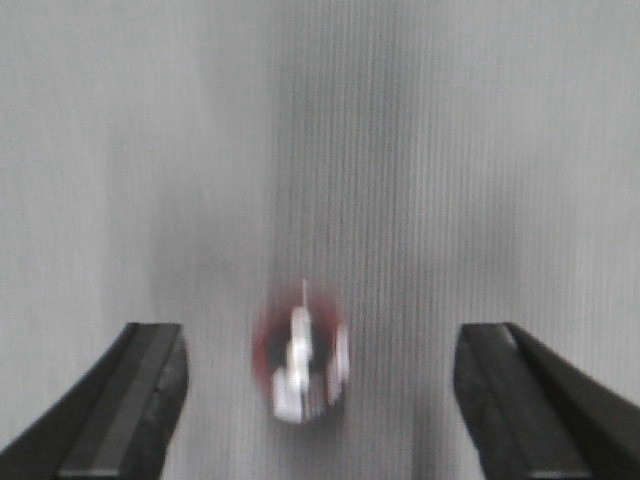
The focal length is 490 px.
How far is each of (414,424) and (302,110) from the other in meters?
0.126

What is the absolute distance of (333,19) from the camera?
18.7cm

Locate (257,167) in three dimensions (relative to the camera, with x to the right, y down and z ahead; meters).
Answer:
(-0.023, -0.021, 0.188)

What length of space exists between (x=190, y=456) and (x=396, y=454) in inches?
2.98

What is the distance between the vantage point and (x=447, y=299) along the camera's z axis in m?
0.187

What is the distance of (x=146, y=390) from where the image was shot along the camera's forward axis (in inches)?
3.56

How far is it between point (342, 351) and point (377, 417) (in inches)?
1.57

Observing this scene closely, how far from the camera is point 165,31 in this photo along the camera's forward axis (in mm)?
190

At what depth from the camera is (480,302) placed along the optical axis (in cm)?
18.7

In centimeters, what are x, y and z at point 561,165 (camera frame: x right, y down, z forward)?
(9.1, -2.2, 18.6)

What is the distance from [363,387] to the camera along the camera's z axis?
188 millimetres

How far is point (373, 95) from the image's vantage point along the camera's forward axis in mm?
187

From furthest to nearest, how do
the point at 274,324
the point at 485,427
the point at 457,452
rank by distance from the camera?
the point at 457,452, the point at 274,324, the point at 485,427

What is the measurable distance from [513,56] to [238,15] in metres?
0.104

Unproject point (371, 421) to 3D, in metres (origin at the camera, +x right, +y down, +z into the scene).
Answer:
(0.020, 0.074, 0.186)

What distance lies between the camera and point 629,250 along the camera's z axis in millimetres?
184

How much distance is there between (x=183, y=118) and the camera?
18.9cm

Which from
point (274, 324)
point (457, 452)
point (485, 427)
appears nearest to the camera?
point (485, 427)

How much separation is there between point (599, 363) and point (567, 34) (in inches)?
4.83

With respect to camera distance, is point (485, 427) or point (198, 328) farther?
point (198, 328)

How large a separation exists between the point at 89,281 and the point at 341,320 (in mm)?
96

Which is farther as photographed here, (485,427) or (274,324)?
(274,324)

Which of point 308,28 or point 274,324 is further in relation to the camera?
point 308,28
